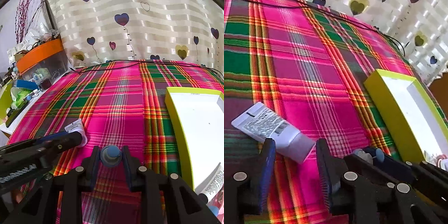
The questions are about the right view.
Estimate depth: the spot at pixel x=393, y=31. Answer in meters.
Around 0.686 m.
Depth of the soft white squeeze tube located at x=271, y=127 from the viewer (meters)?
Around 0.134 m.
So how far away from us is the shallow rectangular box located at x=392, y=113 in this picture (meters)?
Around 0.235 m.
How far away does the spot at pixel x=241, y=124 sit from the point where this was shot (meters)?
Around 0.133 m.
